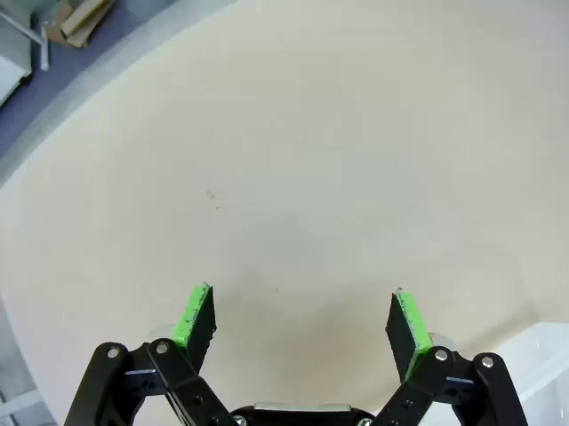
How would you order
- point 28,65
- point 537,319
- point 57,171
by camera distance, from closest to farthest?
1. point 537,319
2. point 57,171
3. point 28,65

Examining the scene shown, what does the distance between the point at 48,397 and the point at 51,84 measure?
5.709 feet

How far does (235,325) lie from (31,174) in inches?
11.61

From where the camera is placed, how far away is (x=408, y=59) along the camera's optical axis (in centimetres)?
24.0

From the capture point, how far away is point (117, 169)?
10.62 inches

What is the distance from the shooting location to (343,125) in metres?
0.242

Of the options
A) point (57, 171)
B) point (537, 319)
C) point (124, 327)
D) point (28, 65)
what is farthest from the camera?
point (28, 65)

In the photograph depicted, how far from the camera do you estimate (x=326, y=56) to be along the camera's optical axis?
0.251m

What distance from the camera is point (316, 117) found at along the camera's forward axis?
9.69 inches

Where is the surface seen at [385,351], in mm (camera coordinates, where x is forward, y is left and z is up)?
(222, -76, -102)

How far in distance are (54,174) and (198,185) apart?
7.18 inches

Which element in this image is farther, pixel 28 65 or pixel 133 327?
pixel 28 65

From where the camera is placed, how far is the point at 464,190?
0.734ft

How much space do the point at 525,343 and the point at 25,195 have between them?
1.746 ft

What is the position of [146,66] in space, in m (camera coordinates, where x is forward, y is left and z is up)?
(0.279, 0.139, 0.153)

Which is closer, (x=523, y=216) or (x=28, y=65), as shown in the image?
(x=523, y=216)

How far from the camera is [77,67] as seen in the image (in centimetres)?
130.5

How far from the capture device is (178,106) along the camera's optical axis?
26.6 cm

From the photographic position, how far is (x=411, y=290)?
22.3cm

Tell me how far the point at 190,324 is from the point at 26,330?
331 mm

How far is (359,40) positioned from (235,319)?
0.257 metres

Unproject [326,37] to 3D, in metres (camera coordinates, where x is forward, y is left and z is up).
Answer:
(0.252, -0.037, 0.159)
